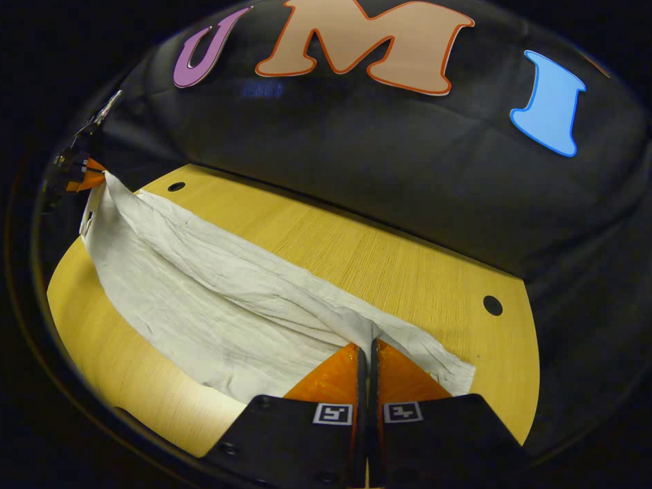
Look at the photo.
(1) Check whether the distance from the camera to the surface at 183,251 is below 0.2 m.
Solution: No
(2) What's the 3D distance the surface at 450,388 to the surface at 456,131? Tell me briefly.
Solution: Around 0.458 m, point to point.
(3) Guess how far the surface at 463,175 is from the lens. Tell me briefly.
Solution: The depth is 0.328 m.
(4) From this vantage point, how far off is the surface at 450,388? Tell me briefly.
Solution: About 0.195 m.
(5) nearer the camera? the surface at 216,275 or the surface at 288,260
Tell me briefly.
Solution: It looks like the surface at 216,275 is nearer.
(6) Give the depth of the surface at 439,320 relative to the camera. Tell me briefly.
Solution: It's about 0.302 m away.
(7) What distance is there between the surface at 439,320 and the surface at 183,251? Tell me briefly.
Solution: That's roughly 0.437 m.
(8) What distance is the surface at 456,131 from the camera at? Tell me briefly.
Solution: I'd say 0.286 m.
